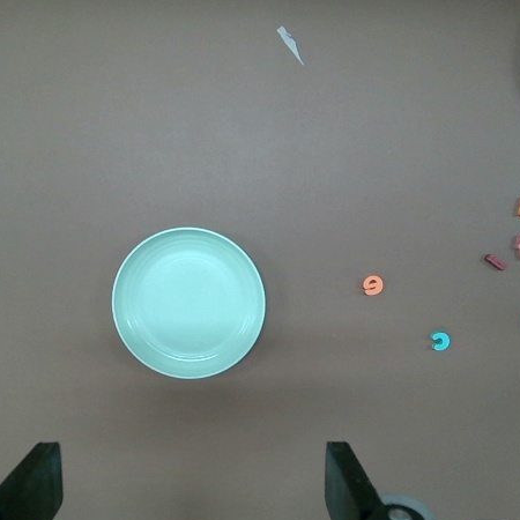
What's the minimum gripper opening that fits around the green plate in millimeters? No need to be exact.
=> 195 millimeters
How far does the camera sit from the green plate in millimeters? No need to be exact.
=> 592 millimeters
